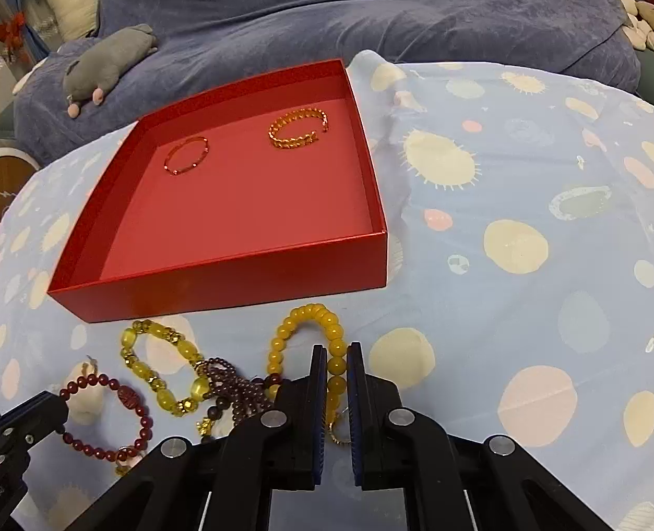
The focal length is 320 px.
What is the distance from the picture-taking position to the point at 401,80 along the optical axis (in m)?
0.291

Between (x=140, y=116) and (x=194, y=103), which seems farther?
(x=140, y=116)

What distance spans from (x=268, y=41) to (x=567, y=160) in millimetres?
786

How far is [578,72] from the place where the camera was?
597 mm

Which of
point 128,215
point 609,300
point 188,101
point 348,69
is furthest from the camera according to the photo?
point 348,69

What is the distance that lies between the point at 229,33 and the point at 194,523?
1.173 meters

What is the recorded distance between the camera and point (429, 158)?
0.232m

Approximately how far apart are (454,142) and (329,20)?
72.6cm

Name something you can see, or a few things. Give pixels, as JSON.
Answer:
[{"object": "orange bead bracelet", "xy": [307, 337]}]

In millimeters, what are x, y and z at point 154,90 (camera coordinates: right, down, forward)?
(-517, -524, 763)

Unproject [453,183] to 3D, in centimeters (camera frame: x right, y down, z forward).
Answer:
(9.4, -6.2, 22.2)

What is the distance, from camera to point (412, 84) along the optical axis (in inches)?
11.79

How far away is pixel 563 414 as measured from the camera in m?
0.123

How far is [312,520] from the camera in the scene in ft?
0.398

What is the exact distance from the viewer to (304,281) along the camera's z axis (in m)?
0.175

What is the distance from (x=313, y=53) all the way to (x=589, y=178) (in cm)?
72.6

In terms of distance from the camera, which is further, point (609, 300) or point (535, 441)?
point (609, 300)

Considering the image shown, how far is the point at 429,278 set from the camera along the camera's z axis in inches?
7.24
